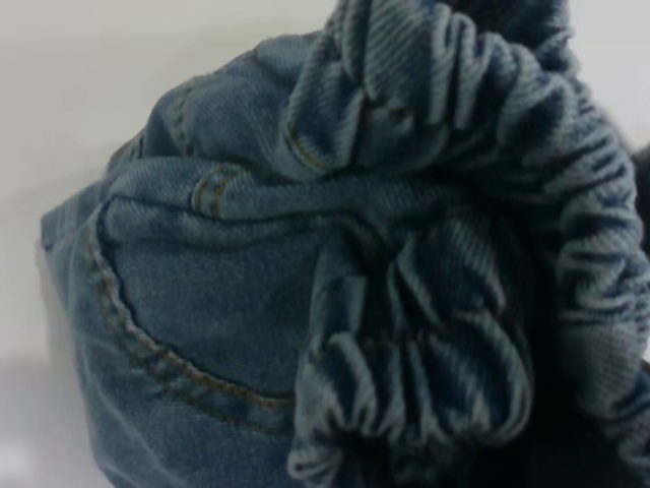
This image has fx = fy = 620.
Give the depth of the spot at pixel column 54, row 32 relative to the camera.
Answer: ~0.346 metres.
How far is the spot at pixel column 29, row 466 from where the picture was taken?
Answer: ~0.292 metres.
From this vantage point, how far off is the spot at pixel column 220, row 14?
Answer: ~0.393 metres.
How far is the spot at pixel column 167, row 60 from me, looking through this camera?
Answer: ~0.370 metres.
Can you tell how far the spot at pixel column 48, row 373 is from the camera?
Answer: ~0.304 metres.
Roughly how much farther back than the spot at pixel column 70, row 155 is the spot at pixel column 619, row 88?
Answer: ~0.195 metres.
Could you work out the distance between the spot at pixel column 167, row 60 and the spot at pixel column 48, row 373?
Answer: ~0.189 metres.
